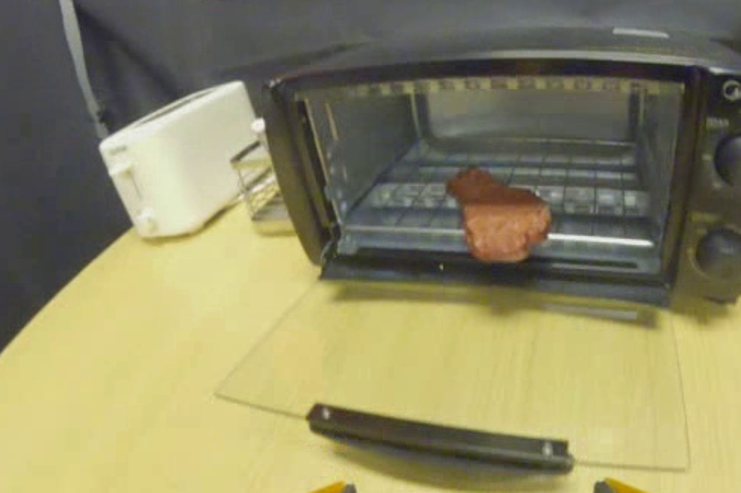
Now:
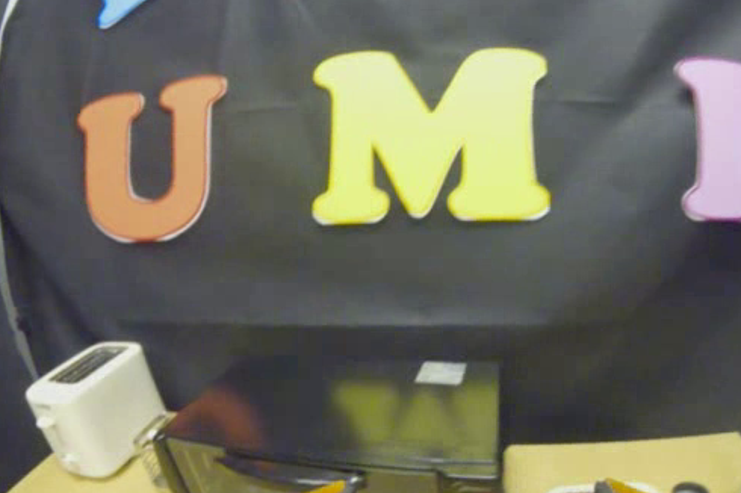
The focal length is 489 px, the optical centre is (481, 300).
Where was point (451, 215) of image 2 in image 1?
out of view
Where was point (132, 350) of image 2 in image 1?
[231, 86]
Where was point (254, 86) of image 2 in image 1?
out of view
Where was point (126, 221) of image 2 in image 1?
out of view
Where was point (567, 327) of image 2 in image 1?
out of view
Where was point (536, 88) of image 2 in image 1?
out of view
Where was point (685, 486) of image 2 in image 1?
out of view
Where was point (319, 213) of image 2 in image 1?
out of view
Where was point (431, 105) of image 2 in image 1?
out of view
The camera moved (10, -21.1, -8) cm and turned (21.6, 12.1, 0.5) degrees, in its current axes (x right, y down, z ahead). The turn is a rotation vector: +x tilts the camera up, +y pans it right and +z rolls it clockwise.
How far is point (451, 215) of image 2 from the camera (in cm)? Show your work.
In image 1: out of view, so can't triangulate
Depth by eye: about 71.5 cm
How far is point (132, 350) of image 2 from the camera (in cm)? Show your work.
In image 1: (231, 86)
Lens distortion: too large to triangulate
Depth by eye: about 63.5 cm
